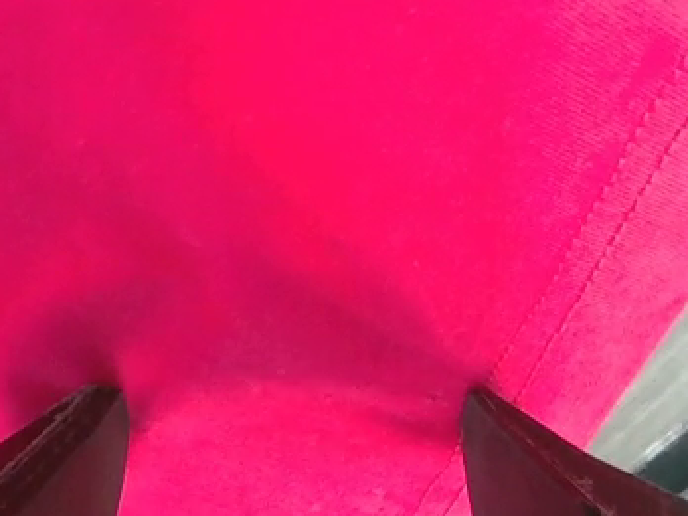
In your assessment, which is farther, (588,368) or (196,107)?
(588,368)

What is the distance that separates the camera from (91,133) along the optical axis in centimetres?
11.3

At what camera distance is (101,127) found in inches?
4.44

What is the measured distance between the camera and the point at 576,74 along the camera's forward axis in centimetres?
11.3

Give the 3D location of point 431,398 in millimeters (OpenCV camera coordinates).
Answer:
(16, 26, 143)

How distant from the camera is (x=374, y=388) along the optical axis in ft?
0.461

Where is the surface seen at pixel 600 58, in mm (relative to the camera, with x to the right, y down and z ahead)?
(36, -28, 112)

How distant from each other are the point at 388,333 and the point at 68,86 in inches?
2.55

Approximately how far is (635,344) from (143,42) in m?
0.098

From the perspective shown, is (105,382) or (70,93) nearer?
(70,93)

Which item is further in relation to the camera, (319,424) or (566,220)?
(319,424)

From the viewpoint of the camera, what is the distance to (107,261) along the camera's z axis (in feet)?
0.412

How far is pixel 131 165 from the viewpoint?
0.116 metres

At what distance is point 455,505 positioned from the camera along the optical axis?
0.160 m

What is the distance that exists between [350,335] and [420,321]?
1.2cm

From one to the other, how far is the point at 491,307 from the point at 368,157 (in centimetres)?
3.5

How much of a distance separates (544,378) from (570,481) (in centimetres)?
5.0

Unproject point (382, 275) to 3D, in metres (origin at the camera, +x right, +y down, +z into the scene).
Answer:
(0.006, 0.003, 0.129)

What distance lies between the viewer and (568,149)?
4.68 inches

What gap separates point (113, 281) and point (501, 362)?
0.069 m

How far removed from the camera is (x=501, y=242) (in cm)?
12.7
